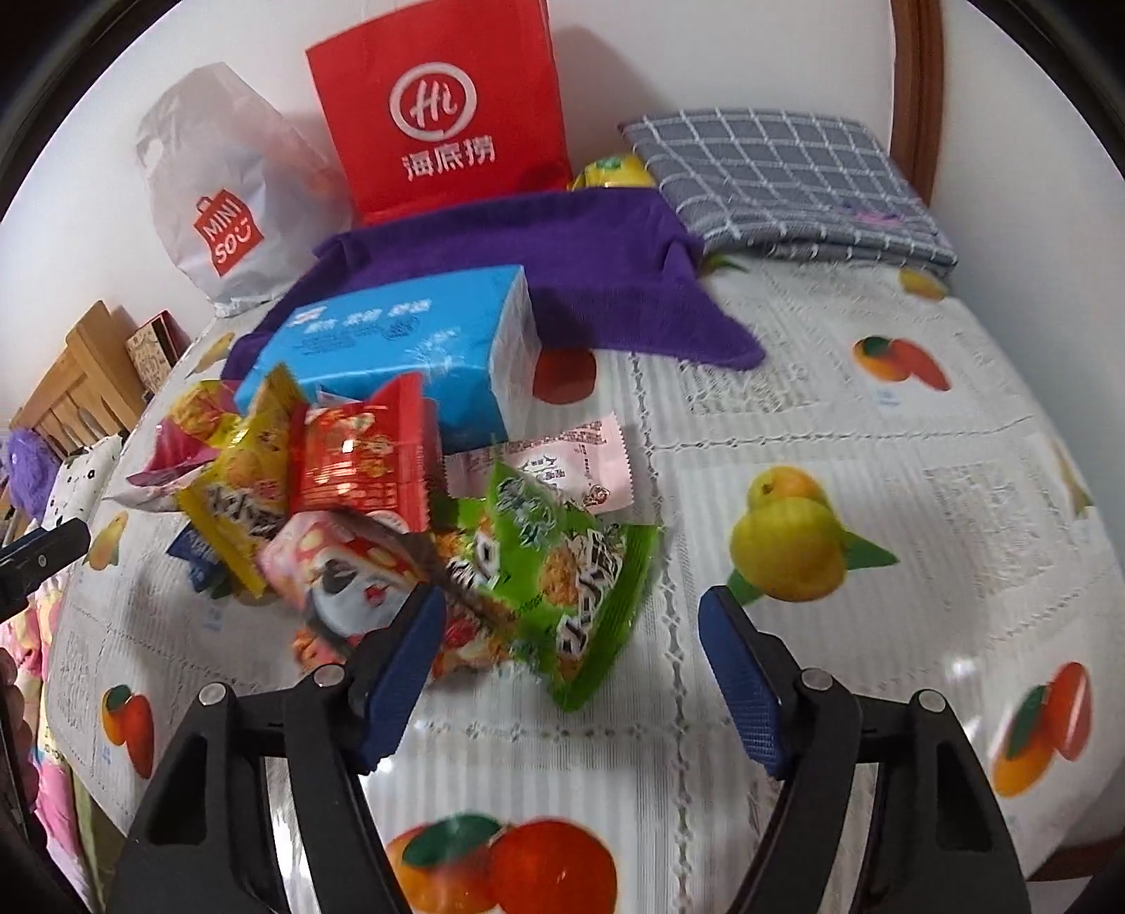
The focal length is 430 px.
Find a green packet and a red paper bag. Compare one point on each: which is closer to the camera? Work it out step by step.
Green packet: pixel (556, 578), depth ≈ 12.1 cm
Red paper bag: pixel (466, 140), depth ≈ 31.0 cm
Depths: 12.1 < 31.0
Closer to the camera: green packet
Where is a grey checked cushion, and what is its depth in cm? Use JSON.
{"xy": [791, 185], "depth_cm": 31.7}
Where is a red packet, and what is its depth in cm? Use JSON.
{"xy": [357, 455], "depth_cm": 14.0}
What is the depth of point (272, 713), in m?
0.06
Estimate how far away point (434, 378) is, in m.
0.17
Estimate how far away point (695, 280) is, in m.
0.22
